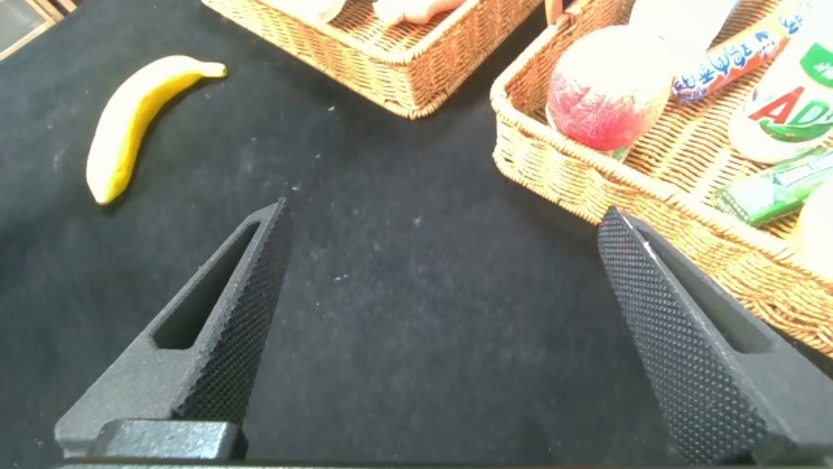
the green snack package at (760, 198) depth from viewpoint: 10.0 inches
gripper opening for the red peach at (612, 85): 2.5 inches
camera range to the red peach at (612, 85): 8.9 inches
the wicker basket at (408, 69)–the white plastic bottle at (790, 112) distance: 9.8 inches
